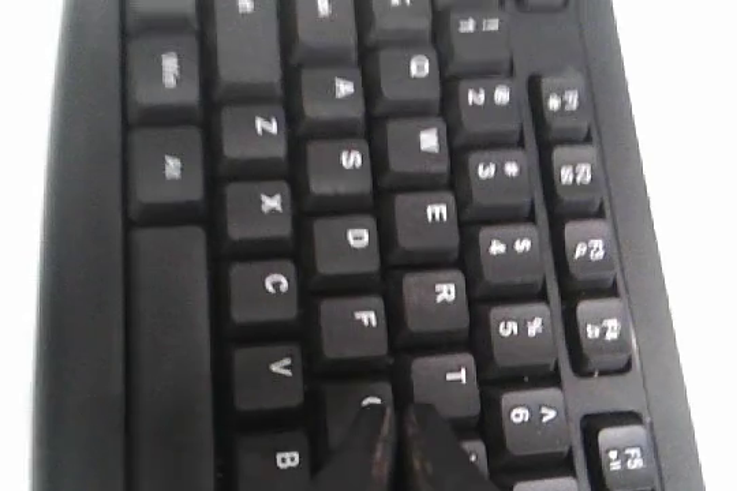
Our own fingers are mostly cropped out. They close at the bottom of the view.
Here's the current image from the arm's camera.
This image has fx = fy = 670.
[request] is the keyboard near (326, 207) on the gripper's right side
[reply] no
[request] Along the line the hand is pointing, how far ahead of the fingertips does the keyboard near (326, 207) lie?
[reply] 5.2 cm
